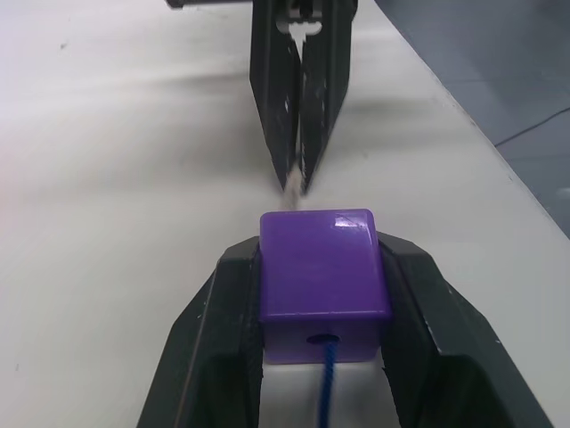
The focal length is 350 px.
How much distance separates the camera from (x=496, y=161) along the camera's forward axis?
0.447 feet

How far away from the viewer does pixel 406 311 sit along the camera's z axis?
0.07 m

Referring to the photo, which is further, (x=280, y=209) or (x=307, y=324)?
(x=280, y=209)

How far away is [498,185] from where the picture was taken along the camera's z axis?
0.421 ft

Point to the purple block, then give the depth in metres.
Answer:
[322,268], 0.078 metres

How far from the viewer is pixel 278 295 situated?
0.07 meters

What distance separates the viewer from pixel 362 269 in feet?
0.25

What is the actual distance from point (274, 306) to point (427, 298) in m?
0.03

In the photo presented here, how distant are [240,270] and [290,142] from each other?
2.36 inches

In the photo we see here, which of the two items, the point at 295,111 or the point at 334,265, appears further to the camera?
the point at 295,111

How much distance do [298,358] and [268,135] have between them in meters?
0.07

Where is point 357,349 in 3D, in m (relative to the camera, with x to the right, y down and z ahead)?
(0.018, 0.034, 0.085)

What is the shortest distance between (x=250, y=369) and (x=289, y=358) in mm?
28

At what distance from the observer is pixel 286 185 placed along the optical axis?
123 millimetres

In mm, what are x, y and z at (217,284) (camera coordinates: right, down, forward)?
(-13, 15, 71)

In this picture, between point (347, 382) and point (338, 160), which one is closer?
point (347, 382)

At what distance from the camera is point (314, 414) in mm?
86

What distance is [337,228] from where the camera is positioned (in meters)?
0.09
